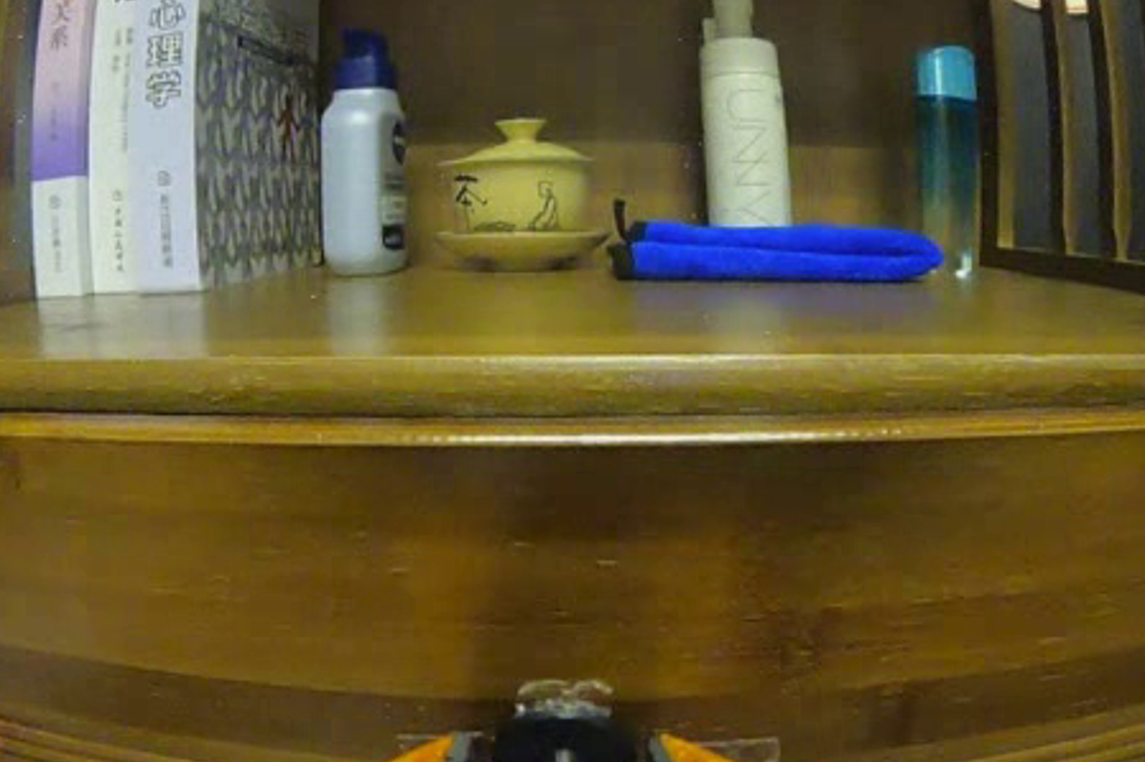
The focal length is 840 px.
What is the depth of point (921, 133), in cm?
40.1
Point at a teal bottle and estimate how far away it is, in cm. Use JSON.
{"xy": [944, 146], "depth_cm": 39.3}
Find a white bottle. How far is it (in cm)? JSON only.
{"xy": [360, 169], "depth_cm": 37.2}
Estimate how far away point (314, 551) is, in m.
0.154
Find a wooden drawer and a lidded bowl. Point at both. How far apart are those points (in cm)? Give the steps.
Wooden drawer: pixel (577, 574), depth ≈ 15.3 cm
Lidded bowl: pixel (516, 192), depth ≈ 37.6 cm
Difference in the image plane ≈ 15.2 cm
Depth difference = 37.6 − 15.3 = 22.3 cm
Total distance = √(difference in the image plane² + depth difference²) = √(15.2² + 22.3²) = 27.0 cm
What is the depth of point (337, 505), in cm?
15.2
